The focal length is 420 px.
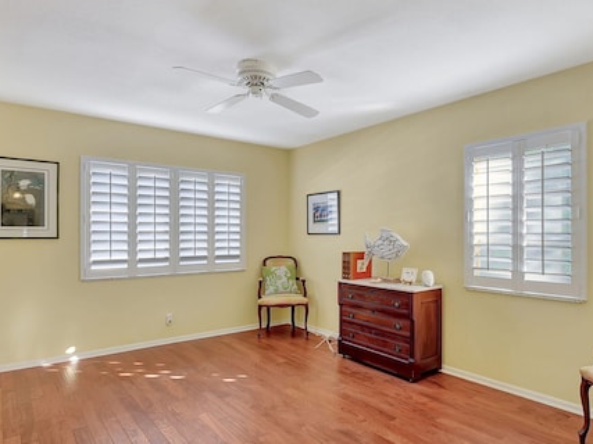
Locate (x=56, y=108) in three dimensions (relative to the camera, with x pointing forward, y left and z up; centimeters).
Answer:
(439, 243, 115)

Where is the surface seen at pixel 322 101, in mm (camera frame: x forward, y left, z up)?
(3935, -262, 1140)

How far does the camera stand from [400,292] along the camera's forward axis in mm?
3860

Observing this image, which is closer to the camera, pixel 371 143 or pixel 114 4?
pixel 114 4

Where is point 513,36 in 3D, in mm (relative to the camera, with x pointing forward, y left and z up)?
(2574, -1390, 1185)

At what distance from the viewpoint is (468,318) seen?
12.3ft

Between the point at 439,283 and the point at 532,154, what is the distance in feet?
4.81

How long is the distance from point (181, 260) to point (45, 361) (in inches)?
66.2

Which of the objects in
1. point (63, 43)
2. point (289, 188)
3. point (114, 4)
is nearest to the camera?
point (114, 4)

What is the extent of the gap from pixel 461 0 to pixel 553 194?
5.77 feet

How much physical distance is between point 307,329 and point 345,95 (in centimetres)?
324

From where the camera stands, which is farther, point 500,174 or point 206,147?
point 206,147

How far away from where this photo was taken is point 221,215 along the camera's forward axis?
555 cm

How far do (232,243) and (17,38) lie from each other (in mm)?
3338

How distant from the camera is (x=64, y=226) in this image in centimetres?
451

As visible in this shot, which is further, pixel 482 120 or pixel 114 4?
pixel 482 120

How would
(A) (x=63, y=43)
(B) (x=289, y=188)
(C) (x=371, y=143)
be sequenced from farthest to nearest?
1. (B) (x=289, y=188)
2. (C) (x=371, y=143)
3. (A) (x=63, y=43)

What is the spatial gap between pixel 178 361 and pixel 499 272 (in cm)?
326

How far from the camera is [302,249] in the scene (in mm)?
5931

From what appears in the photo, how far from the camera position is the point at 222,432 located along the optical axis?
289 centimetres

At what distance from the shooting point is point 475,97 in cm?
372

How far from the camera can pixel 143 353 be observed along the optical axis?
4.73 meters

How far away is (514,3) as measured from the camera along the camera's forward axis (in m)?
2.20
